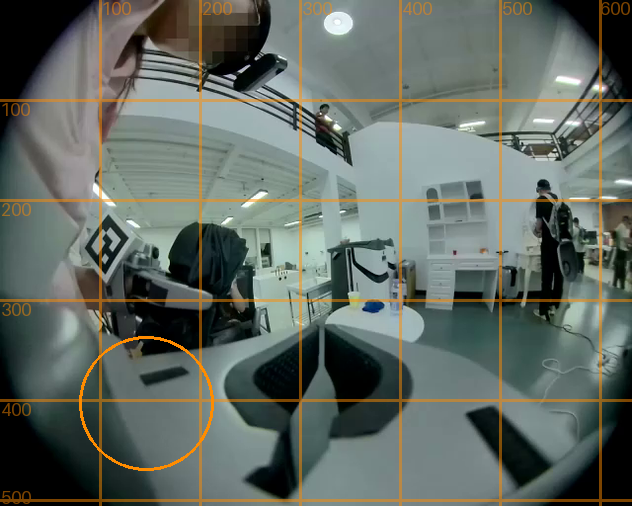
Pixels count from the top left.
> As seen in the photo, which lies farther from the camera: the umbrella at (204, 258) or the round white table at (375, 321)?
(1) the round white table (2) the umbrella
(1)
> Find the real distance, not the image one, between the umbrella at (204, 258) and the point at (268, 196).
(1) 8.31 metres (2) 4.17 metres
(2)
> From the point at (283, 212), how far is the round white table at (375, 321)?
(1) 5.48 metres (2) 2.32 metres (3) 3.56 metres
(1)
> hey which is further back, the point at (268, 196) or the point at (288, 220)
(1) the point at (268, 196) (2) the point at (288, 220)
(2)
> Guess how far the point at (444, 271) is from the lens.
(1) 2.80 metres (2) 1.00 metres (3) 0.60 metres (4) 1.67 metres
(4)
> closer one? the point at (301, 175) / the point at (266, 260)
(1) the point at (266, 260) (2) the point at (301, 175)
(2)
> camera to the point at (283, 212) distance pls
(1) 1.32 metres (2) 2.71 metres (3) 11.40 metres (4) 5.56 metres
(4)
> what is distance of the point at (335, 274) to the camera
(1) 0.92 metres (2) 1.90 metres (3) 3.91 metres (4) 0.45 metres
(2)
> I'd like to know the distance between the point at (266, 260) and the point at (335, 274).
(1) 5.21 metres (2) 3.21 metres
(1)
